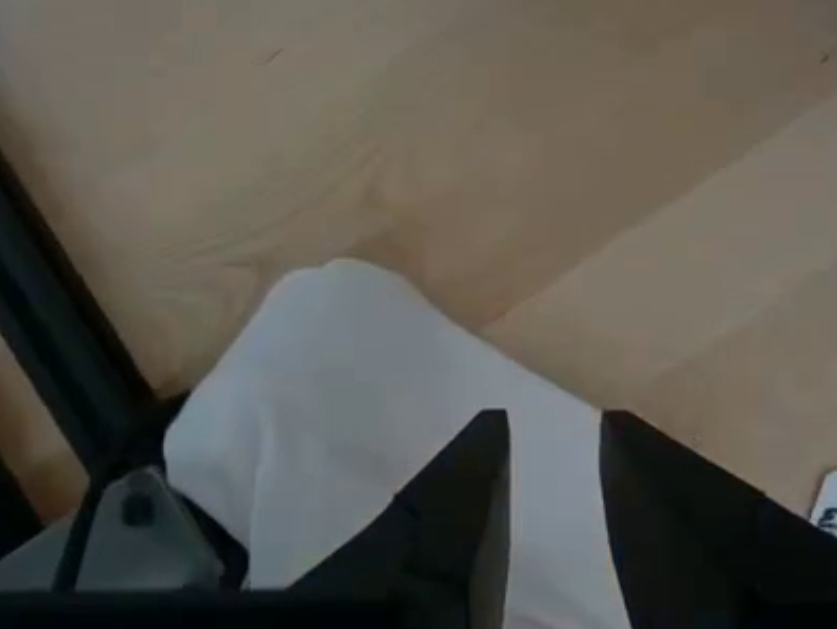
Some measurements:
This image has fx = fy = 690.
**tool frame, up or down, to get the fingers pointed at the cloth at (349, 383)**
down

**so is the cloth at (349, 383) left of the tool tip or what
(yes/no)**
yes

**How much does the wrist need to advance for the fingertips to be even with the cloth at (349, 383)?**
67 mm

